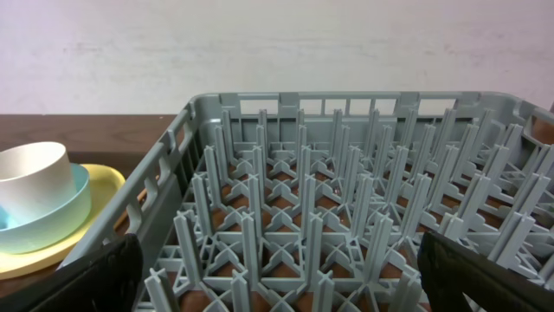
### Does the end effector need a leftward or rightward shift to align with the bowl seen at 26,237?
left

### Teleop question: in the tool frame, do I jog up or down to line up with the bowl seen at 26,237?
down

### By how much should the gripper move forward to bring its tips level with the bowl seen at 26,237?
approximately 14.5 cm

